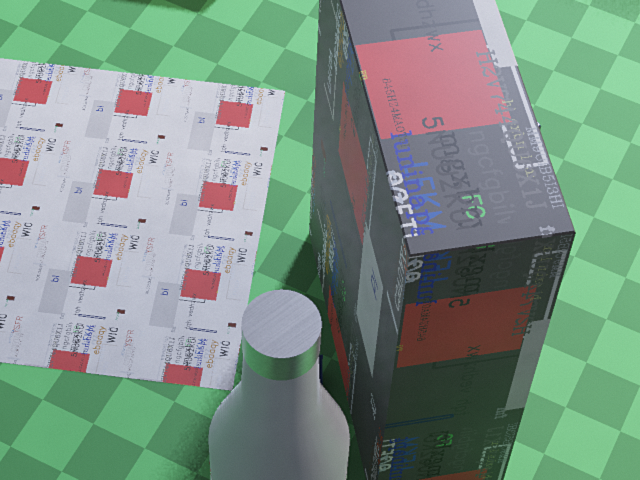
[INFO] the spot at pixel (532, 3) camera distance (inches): 39.1
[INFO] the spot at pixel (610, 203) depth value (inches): 35.6
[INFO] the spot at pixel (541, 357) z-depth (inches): 33.2
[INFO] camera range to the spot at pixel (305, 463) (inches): 24.8
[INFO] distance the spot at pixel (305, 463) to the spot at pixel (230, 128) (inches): 13.3
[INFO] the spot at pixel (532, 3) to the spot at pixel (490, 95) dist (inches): 14.4
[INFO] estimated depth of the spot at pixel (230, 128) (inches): 36.5
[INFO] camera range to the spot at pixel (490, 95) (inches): 25.3
